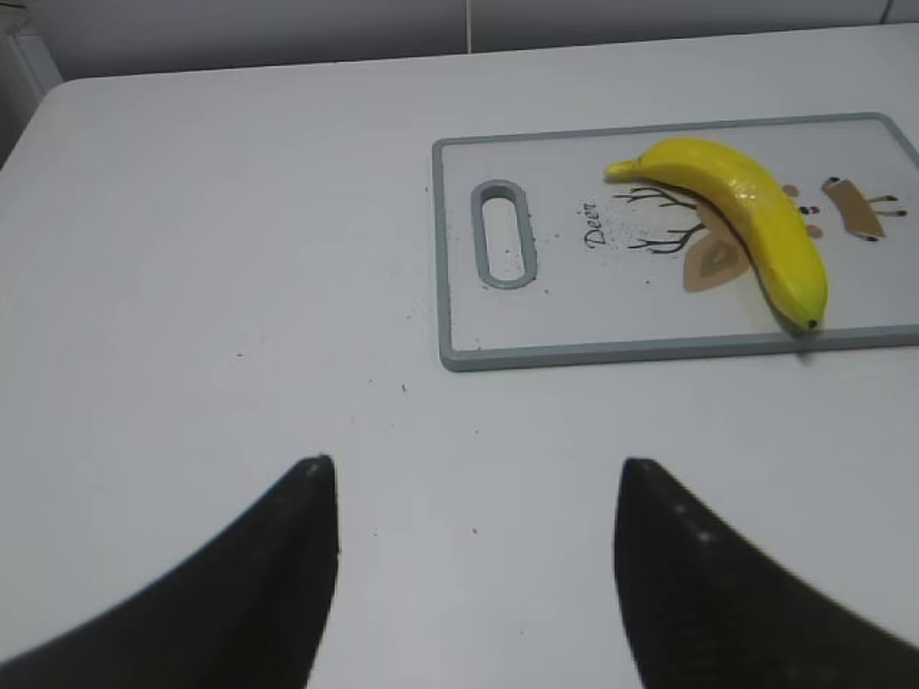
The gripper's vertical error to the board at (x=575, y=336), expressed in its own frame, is 84 millimetres down.
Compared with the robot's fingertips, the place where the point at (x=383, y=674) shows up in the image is lower.
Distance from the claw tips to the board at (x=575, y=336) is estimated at 313 millimetres.
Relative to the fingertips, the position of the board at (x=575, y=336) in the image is higher.
